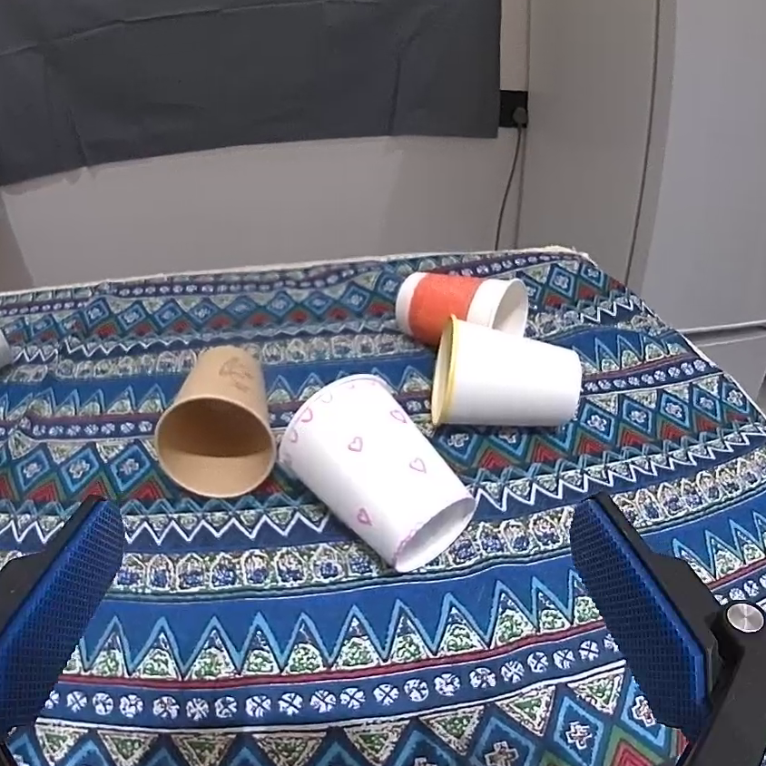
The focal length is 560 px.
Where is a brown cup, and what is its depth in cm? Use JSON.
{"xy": [212, 437], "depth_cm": 35.5}
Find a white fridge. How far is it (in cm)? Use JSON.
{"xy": [682, 53], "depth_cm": 62.9}
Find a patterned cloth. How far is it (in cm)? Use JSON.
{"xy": [278, 724], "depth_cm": 20.3}
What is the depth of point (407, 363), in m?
0.441
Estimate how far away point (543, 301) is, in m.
0.522
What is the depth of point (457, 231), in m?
1.300
